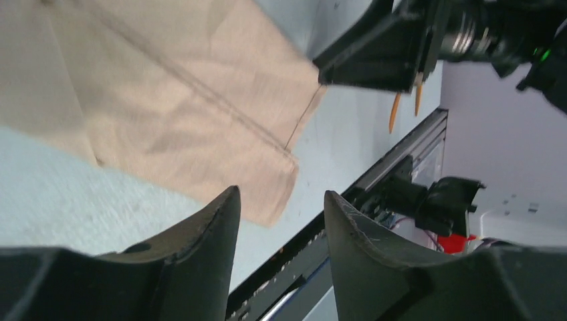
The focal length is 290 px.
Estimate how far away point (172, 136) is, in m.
0.227
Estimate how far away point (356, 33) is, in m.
0.291
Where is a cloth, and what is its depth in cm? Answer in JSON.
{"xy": [199, 91], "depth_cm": 23.4}
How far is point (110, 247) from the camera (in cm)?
21.3
